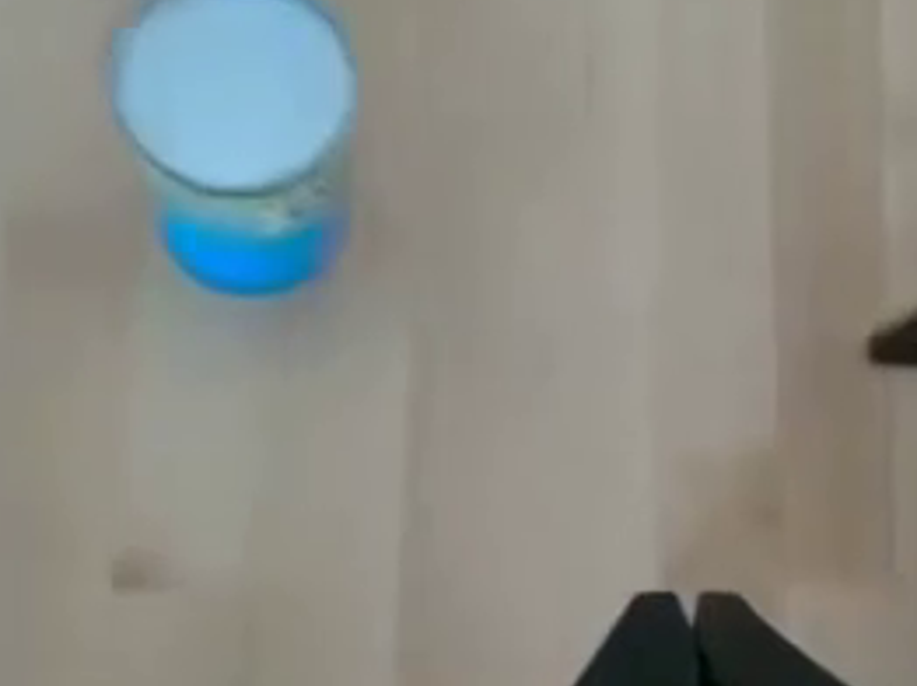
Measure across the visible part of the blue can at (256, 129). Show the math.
Actual size ≈ 6.2 cm
Edges: (124, 129), (351, 129)
Size in pixels = 351 − 124 = 227 px
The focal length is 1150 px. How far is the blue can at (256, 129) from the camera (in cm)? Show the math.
Depth = focal length × actual size / size in pixels = 1150 × 6.2 / 227 = 31.4 cm
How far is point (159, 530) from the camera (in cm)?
38.5
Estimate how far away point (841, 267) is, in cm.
45.5
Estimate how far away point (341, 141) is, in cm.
33.0
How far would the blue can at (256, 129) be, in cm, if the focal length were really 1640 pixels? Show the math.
Depth = focal length × actual size / size in pixels = 1640 × 6.2 / 227 = 44.8 cm
